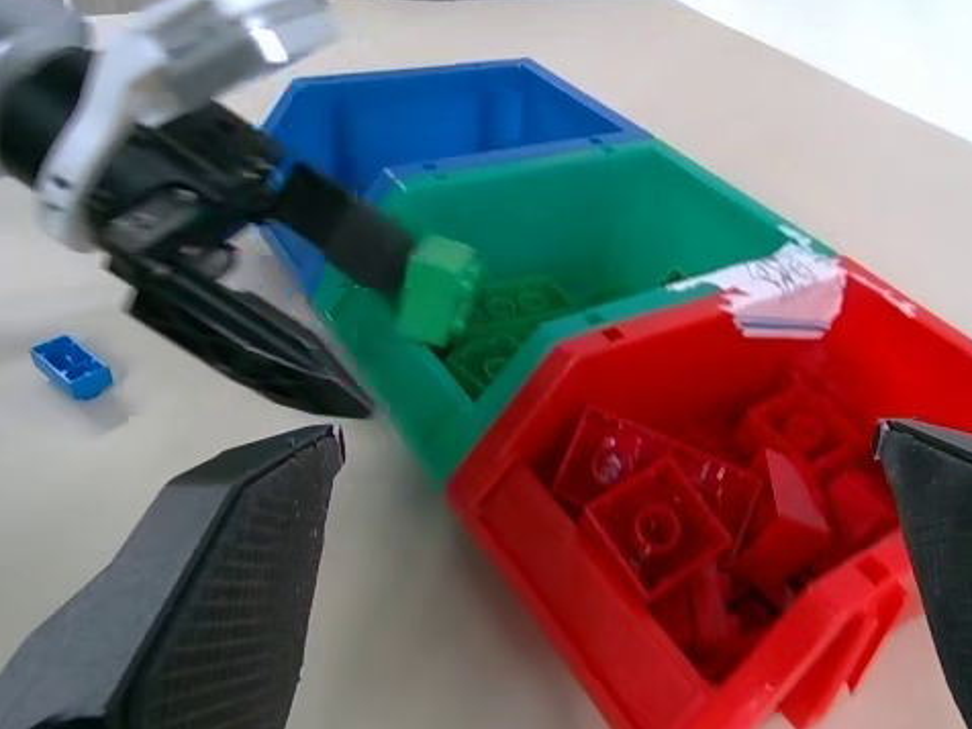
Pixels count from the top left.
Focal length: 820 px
Looking at this photo, what's the depth of the green block? Answer: 10.6 inches
Longest visible extent of the green block? Answer: 1.4 inches
Let me know whether the green block exceeds 0.4 inches in width. Answer: Yes
